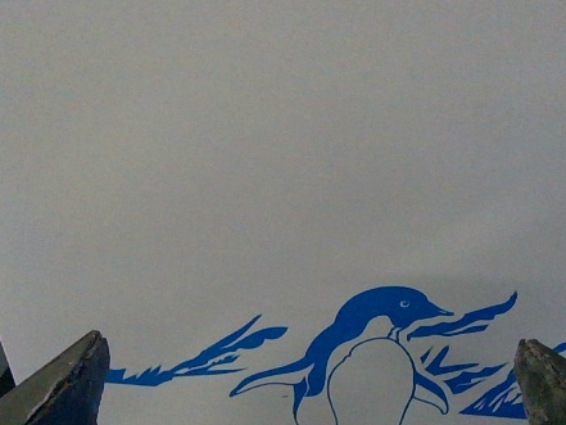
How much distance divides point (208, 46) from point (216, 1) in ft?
0.050

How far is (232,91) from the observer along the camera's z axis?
0.632ft

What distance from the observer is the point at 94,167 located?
20.9cm

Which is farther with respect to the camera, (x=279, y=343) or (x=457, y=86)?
(x=279, y=343)

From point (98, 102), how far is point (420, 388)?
0.194 meters

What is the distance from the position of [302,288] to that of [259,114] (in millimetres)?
78

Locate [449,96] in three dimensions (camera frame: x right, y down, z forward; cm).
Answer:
(6.0, -4.2, 19.0)

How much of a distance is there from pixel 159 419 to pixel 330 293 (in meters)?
0.126

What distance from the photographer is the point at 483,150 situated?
19.8cm

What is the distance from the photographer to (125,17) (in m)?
0.183

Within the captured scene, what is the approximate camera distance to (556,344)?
232 mm

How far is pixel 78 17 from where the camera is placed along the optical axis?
0.184 metres

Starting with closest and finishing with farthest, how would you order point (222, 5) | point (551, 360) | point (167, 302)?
point (551, 360) < point (222, 5) < point (167, 302)

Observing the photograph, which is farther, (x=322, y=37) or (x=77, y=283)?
(x=77, y=283)

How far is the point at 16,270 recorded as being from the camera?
0.234 m

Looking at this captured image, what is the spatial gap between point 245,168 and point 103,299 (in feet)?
0.311

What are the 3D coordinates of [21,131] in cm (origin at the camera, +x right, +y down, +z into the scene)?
(-10.5, -3.3, 20.4)

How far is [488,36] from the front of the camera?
0.595 feet

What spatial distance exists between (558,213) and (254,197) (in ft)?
0.398

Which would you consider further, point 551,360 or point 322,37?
point 322,37

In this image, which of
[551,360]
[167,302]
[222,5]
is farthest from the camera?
[167,302]

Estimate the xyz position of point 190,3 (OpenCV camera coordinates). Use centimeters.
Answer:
(-3.2, -7.2, 18.0)

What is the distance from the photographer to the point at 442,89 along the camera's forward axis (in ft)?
0.620
